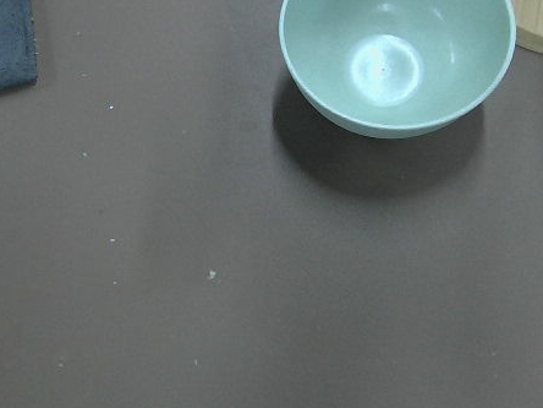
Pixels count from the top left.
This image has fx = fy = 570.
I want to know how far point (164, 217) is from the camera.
approximately 36.4 cm

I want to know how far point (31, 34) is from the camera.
approximately 40.0 cm

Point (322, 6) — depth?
approximately 35.8 cm

